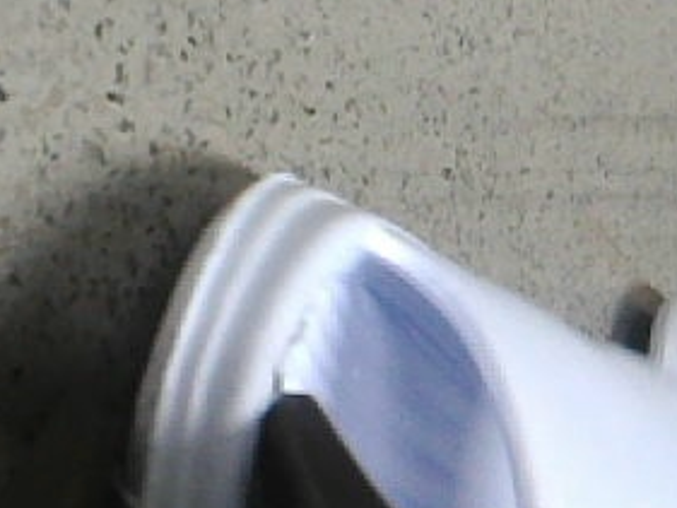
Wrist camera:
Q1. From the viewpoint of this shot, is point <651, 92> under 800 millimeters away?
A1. yes

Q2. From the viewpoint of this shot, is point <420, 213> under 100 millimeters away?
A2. no

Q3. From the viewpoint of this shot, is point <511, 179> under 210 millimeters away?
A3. no

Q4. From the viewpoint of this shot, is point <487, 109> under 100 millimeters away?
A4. no

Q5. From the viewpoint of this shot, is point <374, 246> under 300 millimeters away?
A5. yes

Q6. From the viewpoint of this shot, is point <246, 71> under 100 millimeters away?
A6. no

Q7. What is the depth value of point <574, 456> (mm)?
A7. approx. 179 millimeters

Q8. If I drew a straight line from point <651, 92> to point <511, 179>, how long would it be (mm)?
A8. approx. 106 millimeters

